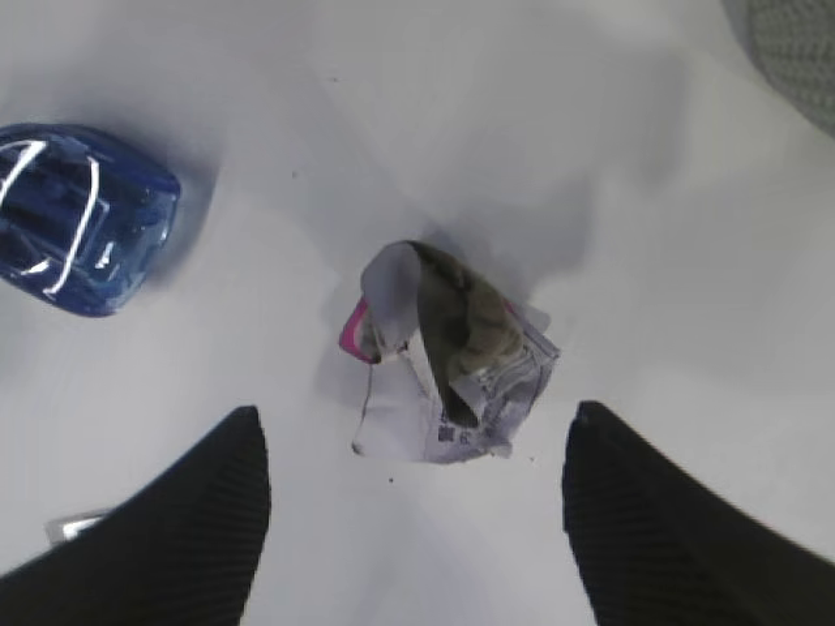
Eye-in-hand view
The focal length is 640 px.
how far left-right is the blue pencil sharpener @ <88, 205> relative to the hand
Answer:
left by 2.7 inches
By how much should the gripper move forward to bring its tips level with the blue pencil sharpener @ <88, 205>?
Answer:
around 1.3 inches
Would you say the end effector should go up or down, in its camera view, to point directly at the blue pencil sharpener @ <88, 205>?
Answer:
up
